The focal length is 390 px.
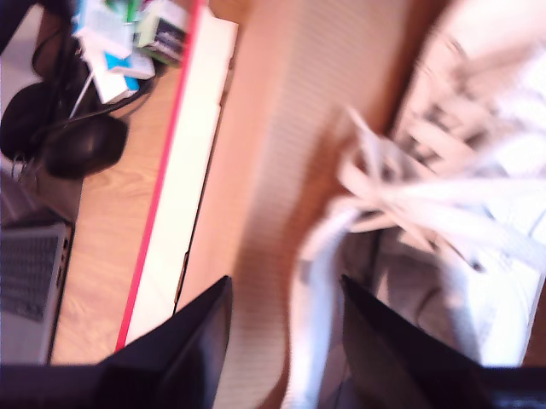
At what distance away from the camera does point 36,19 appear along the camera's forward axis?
2.269 feet

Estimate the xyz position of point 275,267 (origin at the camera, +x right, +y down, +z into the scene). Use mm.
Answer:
(-1, 29, 177)

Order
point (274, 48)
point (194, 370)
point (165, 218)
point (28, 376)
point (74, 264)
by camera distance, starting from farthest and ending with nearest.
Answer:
1. point (74, 264)
2. point (165, 218)
3. point (274, 48)
4. point (194, 370)
5. point (28, 376)

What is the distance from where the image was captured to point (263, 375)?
18.1cm

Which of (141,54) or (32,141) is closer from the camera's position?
(141,54)

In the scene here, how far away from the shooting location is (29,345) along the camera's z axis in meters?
0.526

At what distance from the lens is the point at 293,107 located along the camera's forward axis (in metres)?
0.172

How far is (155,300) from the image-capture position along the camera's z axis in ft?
1.116

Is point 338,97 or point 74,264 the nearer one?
point 338,97

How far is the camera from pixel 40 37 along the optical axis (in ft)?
2.212

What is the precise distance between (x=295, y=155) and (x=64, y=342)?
1.526 feet

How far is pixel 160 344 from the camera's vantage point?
86 mm

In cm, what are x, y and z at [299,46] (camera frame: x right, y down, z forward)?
(0.9, -6.9, 16.9)

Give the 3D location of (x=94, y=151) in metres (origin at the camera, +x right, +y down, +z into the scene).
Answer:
(-0.223, -0.065, 0.473)

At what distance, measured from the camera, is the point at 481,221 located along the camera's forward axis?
5.63 inches

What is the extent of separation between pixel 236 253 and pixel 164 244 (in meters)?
0.195

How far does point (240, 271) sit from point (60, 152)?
44.0 cm

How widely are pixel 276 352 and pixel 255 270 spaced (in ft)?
0.144

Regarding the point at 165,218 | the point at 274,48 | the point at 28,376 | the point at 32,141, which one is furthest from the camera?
the point at 32,141

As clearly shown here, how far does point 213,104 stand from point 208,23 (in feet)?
0.245

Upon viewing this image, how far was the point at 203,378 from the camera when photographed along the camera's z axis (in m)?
0.099

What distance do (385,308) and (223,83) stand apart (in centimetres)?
29.5

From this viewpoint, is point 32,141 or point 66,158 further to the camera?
point 32,141
